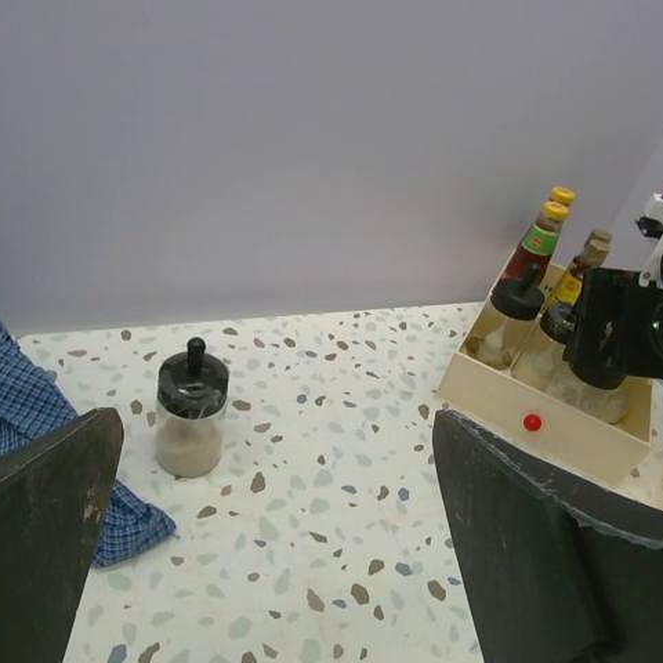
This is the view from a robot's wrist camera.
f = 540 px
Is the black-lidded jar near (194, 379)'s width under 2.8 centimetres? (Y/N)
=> N
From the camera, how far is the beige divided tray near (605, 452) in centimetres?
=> Approx. 58.9 centimetres
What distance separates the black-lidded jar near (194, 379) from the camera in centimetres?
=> Approx. 46.4 centimetres
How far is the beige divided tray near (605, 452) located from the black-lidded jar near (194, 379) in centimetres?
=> Approx. 45.4 centimetres
